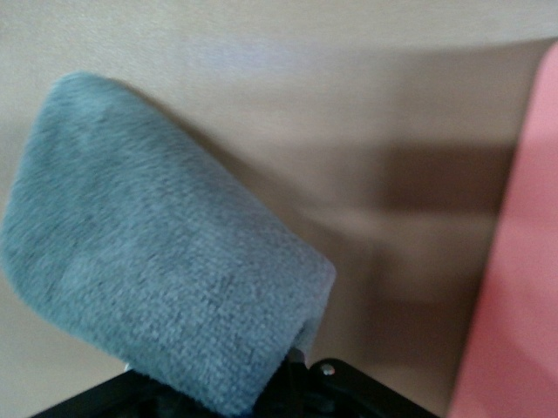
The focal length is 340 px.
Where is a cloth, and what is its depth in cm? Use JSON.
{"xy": [166, 271], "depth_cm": 11.2}
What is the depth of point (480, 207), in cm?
14.9
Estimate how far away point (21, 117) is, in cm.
15.4
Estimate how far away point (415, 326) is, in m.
0.170
